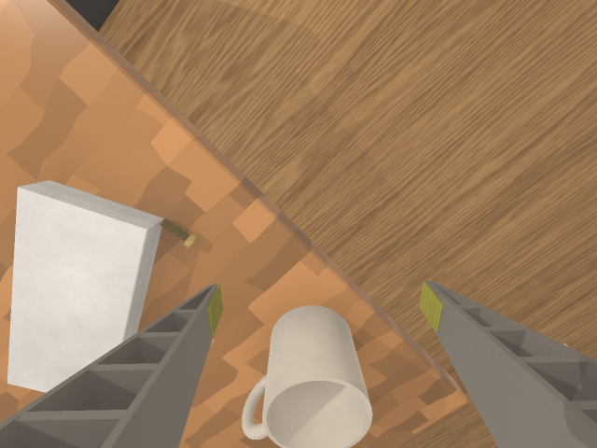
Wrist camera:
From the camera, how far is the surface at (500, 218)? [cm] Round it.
About 91 cm from the camera.
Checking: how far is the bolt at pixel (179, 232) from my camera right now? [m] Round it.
Around 0.22 m.
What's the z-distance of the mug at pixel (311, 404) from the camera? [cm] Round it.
It's about 24 cm away.
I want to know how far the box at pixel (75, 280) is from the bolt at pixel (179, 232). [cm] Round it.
Around 9 cm, point to point.
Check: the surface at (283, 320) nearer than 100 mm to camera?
No
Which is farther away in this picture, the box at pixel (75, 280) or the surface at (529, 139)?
Farther: the surface at (529, 139)
